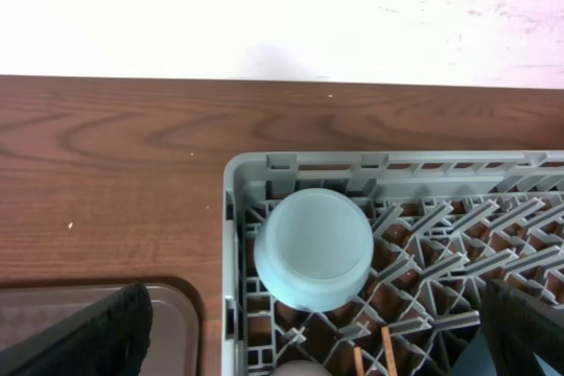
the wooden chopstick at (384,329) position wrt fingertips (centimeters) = 7.6 to the right, 20.3 down, 18.0 forward
